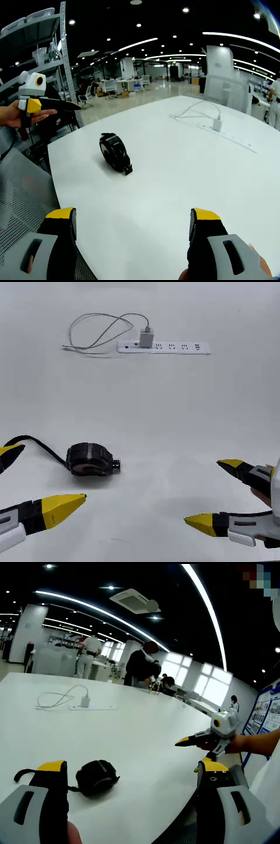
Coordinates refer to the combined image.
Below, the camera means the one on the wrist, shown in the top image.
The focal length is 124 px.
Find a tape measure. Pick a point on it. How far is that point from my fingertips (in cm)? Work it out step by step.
Where the fingertips would meet: at (136, 204), depth ≈ 12.5 cm
Tape measure: at (115, 153), depth ≈ 29.1 cm
Forward = object depth - fingertip depth = 29.1 - 12.5 = 16.6 cm
Right of the fingertips ≈ -4.7 cm
Down from the fingertips ≈ -5.0 cm
Distance = √(forward² + right² + down²) = √(16.6² + (-4.7)² + (-5.0)²) = 18.0 cm
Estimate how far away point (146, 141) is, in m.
0.42
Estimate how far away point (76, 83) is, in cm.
438.7
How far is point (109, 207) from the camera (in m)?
0.23
